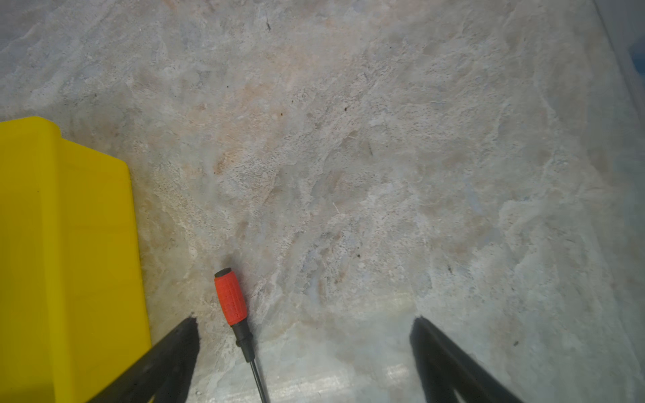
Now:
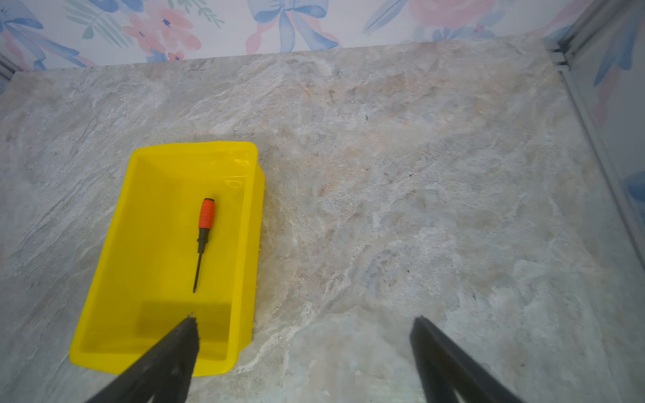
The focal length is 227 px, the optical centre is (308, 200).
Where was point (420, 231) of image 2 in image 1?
[370, 193]
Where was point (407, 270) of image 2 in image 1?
[357, 255]
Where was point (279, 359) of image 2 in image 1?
out of view
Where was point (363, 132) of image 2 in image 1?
[267, 53]
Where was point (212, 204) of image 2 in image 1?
hidden
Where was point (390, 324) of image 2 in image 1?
[343, 335]
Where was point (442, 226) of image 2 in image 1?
[399, 179]
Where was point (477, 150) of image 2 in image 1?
[438, 46]
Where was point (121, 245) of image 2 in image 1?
out of view
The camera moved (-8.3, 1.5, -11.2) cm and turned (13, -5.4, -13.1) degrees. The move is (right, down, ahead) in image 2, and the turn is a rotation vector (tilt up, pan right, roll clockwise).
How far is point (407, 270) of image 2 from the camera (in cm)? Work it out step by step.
In image 1: (357, 255)
Lens distortion: small
Corrected for the turn = (357, 255) rotated by (-13, 5.4, 13.1) degrees = (364, 329)
Shift in y = 329 - 270 = 59 px
Pixels from centre = 329 - 200 = 129 px
Depth = (focal length * move down - pixels from centre * move ahead) / shift = (227 * 1.5 - 129 * (-11.2)) / 59 = (340.5 - (-1444.8)) / 59 = 1785.3 / 59 = 30.3 cm
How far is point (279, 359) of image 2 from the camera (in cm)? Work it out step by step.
In image 1: out of view, so can't triangulate
Depth by eye: about 27.5 cm
